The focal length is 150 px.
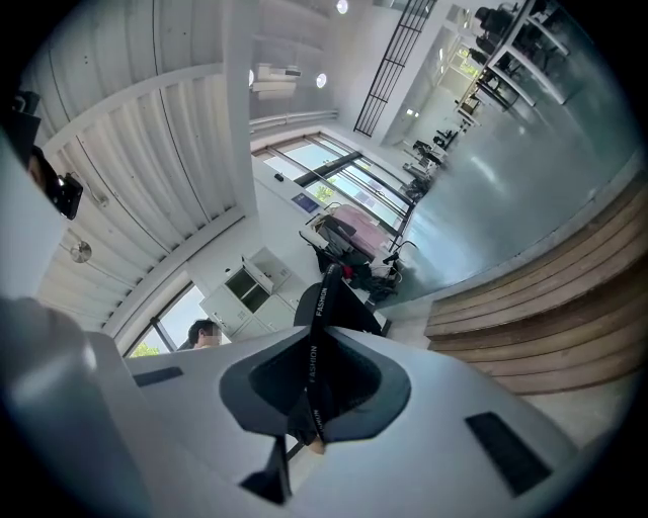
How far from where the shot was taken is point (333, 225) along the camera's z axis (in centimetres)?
214.4

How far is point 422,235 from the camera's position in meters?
2.358

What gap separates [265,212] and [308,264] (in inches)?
45.14

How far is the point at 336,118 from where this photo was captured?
17.349 feet

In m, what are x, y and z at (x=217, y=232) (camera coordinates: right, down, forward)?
(-1.551, -0.335, 1.997)

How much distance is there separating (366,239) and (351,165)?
3.236m

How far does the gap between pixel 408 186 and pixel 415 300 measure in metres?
4.327

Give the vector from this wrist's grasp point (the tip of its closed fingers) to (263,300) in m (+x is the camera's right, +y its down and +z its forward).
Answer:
(-0.555, 0.396, 1.286)

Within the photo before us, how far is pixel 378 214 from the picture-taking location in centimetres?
358.5

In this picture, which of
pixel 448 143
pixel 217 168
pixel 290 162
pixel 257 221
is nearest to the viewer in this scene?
pixel 217 168

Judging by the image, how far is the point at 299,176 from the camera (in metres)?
3.522

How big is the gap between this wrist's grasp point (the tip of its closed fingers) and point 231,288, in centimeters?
156.1

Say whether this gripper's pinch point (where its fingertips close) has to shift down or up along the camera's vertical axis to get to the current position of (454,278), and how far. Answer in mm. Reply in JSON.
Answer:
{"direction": "down", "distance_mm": 158}

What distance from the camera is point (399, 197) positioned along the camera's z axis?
419.1cm

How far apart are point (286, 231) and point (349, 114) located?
6.167 m

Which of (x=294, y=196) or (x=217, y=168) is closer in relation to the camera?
(x=217, y=168)

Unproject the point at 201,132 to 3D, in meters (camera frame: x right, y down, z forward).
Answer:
(-1.221, -1.253, 1.056)

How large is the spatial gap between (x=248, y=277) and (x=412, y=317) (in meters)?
1.882

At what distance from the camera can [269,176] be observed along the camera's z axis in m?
2.833

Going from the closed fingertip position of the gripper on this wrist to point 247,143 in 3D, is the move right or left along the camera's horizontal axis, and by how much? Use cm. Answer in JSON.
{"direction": "left", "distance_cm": 81.5}

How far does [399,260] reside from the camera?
7.971 feet

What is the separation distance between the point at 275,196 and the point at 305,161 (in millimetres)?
2158

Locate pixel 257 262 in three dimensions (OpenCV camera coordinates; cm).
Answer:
(-68.1, 8.3, 154.8)

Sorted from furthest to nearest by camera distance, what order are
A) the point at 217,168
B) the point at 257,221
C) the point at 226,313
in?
the point at 257,221 → the point at 217,168 → the point at 226,313

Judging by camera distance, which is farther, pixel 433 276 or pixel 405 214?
pixel 405 214

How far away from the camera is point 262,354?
67mm

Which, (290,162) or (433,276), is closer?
(433,276)
